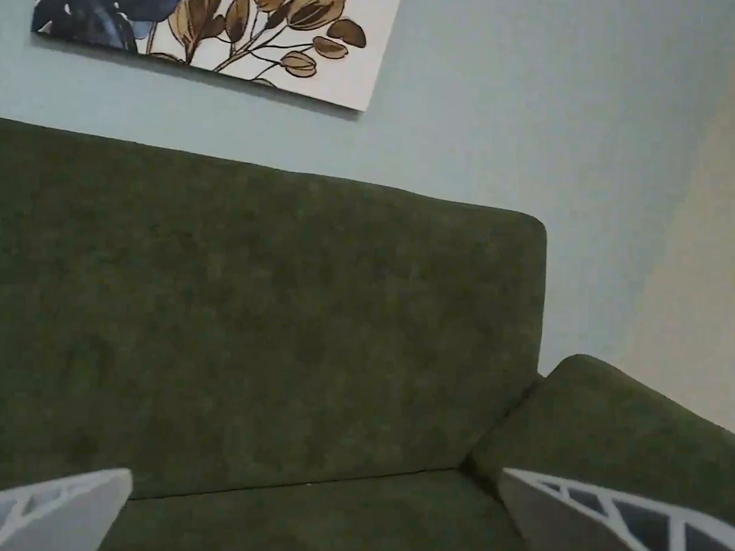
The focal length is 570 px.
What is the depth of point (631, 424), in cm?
80.0
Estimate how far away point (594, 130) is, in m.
1.408
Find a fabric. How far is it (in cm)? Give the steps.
Position in the image: (202, 323)
Edges: (213, 491), (228, 161)
Size in pixels = √((228 − 213)² + (491 − 161)²) = 330 px
Actual size ≈ 43.7 cm
Depth = focal length × actual size ÷ size in pixels = 570 × 43.7 ÷ 330 = 75.5 cm
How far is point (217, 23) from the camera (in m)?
0.917
